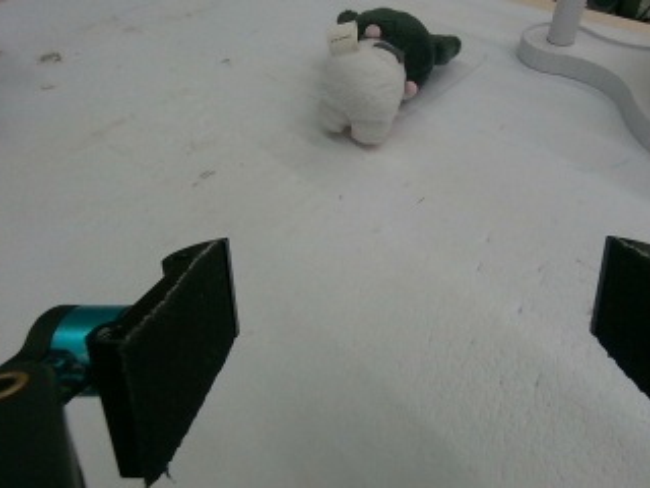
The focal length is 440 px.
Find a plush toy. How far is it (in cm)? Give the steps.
Location: (366, 76)
Edges: (344, 129), (379, 40)
Apparent span = √((379 - 344)² + (129 - 40)²) = 96 px
Real span ≈ 5.3 cm
Depth = focal length × real span / apparent span = 440 × 5.3 / 96 = 24.3 cm
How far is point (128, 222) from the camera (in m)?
0.234
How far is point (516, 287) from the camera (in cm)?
19.7
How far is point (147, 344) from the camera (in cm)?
6.8
